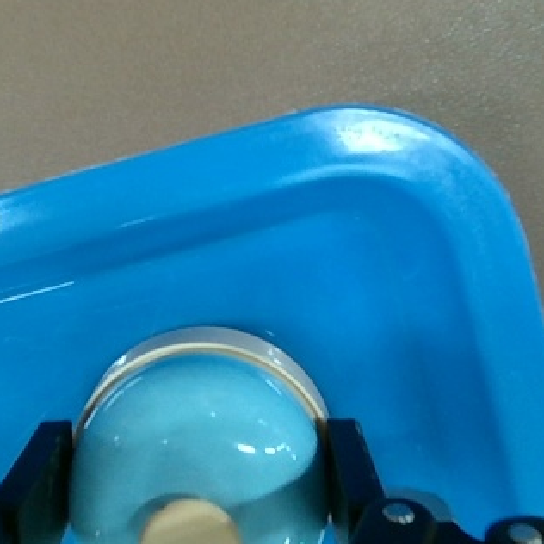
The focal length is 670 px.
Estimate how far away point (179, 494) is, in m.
0.129
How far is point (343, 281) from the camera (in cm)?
16.3
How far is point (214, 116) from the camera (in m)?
0.166
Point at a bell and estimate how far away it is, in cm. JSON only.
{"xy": [198, 467], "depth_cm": 13.1}
